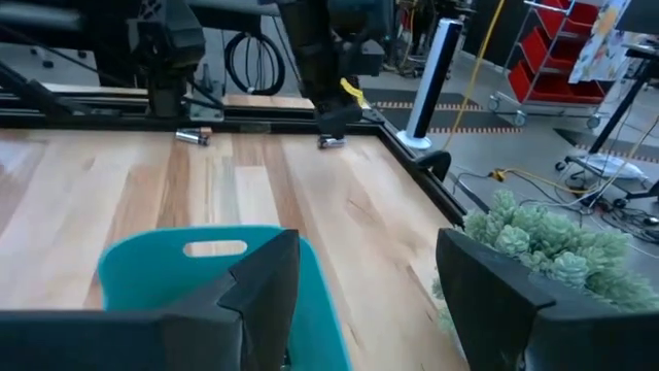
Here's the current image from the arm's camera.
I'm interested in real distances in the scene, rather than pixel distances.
How far are pixel x=283, y=102 and pixel x=448, y=127 from each other? Reply in plain English. -> Estimated: 276.5 centimetres.
How far back from the lens is pixel x=448, y=127? Reply in plain English. -> I'd estimate 315.8 centimetres.
Distance of pixel x=256, y=250 relative to pixel x=588, y=81? Reply in plain English. -> They're about 473.9 centimetres apart.
